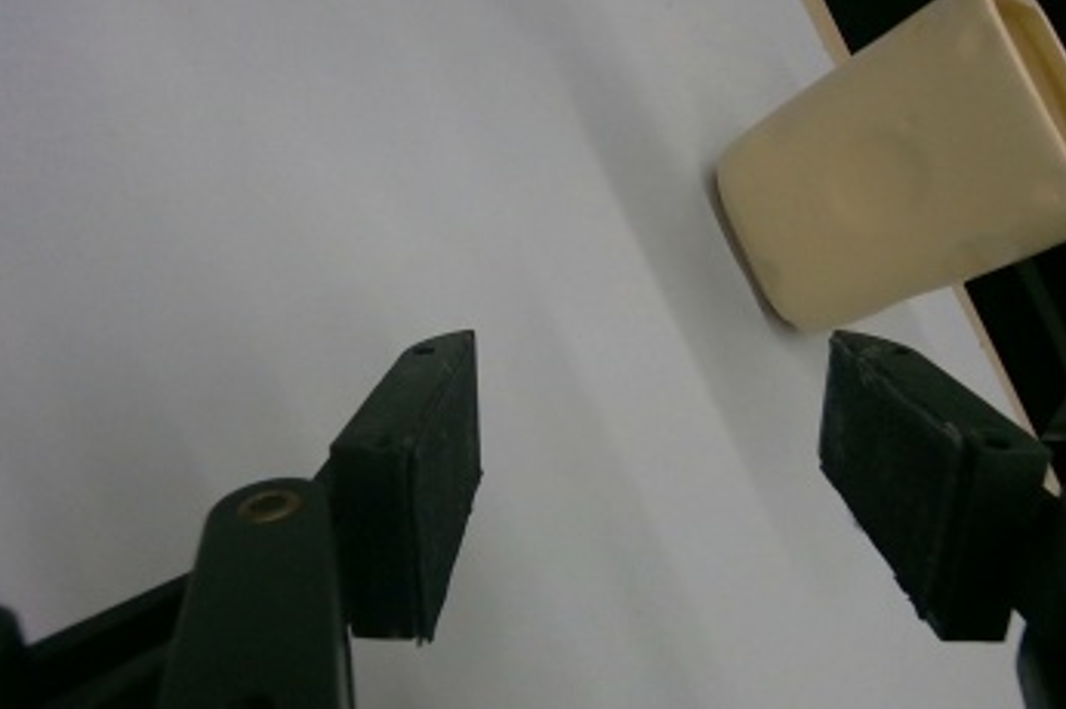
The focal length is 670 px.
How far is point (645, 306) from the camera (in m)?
0.222
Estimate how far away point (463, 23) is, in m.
0.211
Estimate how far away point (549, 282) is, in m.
0.199
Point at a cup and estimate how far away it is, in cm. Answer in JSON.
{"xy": [910, 161], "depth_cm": 20.8}
